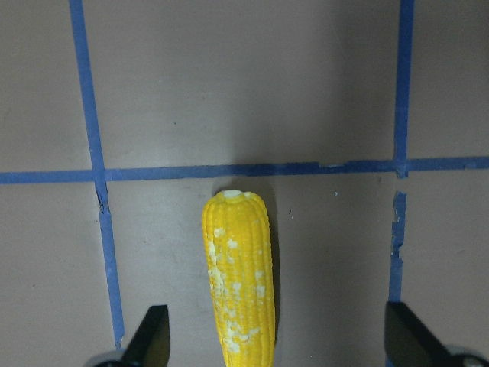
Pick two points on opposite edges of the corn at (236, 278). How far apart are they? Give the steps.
Real size ≈ 4.6 cm
Endpoints: (209, 281), (271, 276)
Size in pixels = √((271 − 209)² + (281 − 276)²) = 62 px
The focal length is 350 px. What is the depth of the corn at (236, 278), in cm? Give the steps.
Distance from the camera = focal length × real size / size in pixels = 350 × 4.6 / 62 = 26.0 cm
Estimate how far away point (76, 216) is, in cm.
29.4
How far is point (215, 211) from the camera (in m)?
0.247
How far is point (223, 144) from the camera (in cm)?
27.6
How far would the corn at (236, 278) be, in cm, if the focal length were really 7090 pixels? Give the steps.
Distance from the camera = focal length × real size / size in pixels = 7090 × 4.6 / 62 = 526.0 cm
